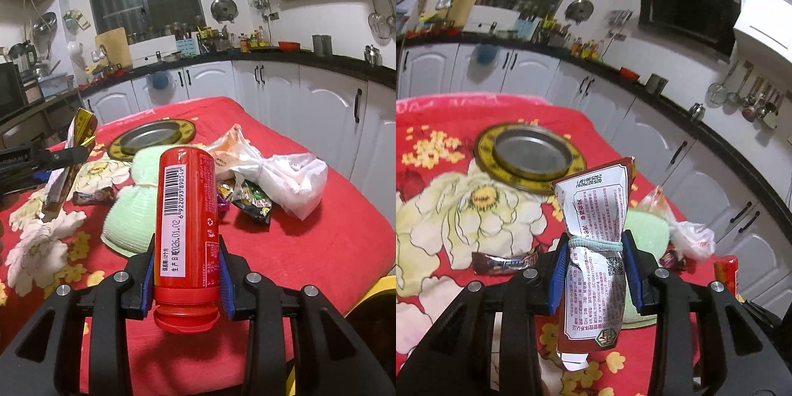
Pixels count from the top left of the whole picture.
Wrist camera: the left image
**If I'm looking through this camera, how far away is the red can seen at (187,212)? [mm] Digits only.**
94

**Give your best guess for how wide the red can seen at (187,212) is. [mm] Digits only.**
32

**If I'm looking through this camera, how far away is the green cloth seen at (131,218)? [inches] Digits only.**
7.2

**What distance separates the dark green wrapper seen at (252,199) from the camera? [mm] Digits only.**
199

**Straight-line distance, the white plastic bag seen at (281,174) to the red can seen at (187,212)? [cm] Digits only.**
13.8

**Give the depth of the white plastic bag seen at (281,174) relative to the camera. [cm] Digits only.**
18.7

